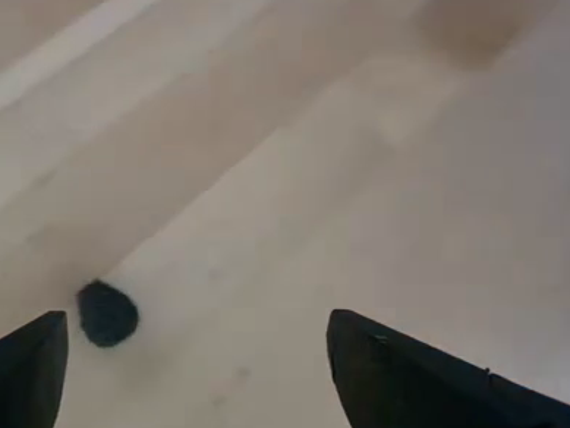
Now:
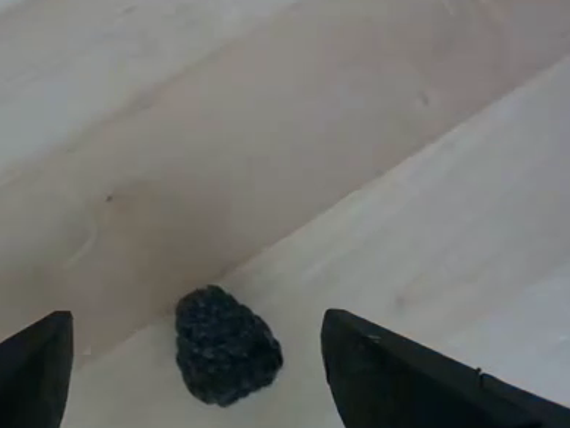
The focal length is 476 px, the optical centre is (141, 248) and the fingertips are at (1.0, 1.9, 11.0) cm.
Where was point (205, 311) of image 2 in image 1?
[94, 294]
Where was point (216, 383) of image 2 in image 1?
[103, 334]
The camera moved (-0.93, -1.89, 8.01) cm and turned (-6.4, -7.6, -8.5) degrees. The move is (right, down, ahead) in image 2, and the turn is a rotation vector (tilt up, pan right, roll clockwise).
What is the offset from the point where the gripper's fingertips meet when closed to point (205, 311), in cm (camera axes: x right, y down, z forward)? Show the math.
Match in image 1: (94, 294)
Lens distortion: small
Corrected for the turn = (94, 294) rotated by (6.4, 7.6, 8.5) degrees = (155, 238)
Disparity in y = 238 − 311 = -73 px
Pixels from centre = 238 − 248 = -10 px
Depth = (focal length × move down − pixels from centre × move ahead) / disparity = (476 × (-1.89) − (-10) × 8.01) / (-73) = (-899.64 − (-80.1)) / (-73) = -819.54 / (-73) = 11.2 cm
Right of the camera = (x − centre x) × depth / focal length = (205 − 141) × 11.2 / 476 = 1.5 cm
Down from the camera = (y − centre y) × depth / focal length = (311 − 248) × 11.2 / 476 = 1.5 cm
From the fingertips = (right, down, depth) − fingertips = (1.5, 1.5, 11.2) − (1.0, 1.9, 11.0) = (0.5, -0.4, 0.2) cm
Is that point where the fingertips would close? yes
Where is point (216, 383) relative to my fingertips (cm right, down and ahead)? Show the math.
Match in image 1: (103, 334)
Lens distortion: small
Corrected for the turn = (103, 334) rotated by (6.4, 7.6, 8.5) degrees = (158, 278)
Disparity in y = 278 − 383 = -105 px
Pixels from centre = 278 − 248 = 30 px
Depth = (focal length × move down − pixels from centre × move ahead) / disparity = (476 × (-1.89) − 30 × 8.01) / (-105) = (-899.64 − 240.3) / (-105) = -1139.94 / (-105) = 10.9 cm
Right of the camera = (x − centre x) × depth / focal length = (216 − 141) × 10.9 / 476 = 1.7 cm
Down from the camera = (y − centre y) × depth / focal length = (383 − 248) × 10.9 / 476 = 3.1 cm
From the fingertips = (right, down, depth) − fingertips = (1.7, 3.1, 10.9) − (1.0, 1.9, 11.0) = (0.7, 1.2, -0.1) cm
Is that point where the fingertips would close? maybe
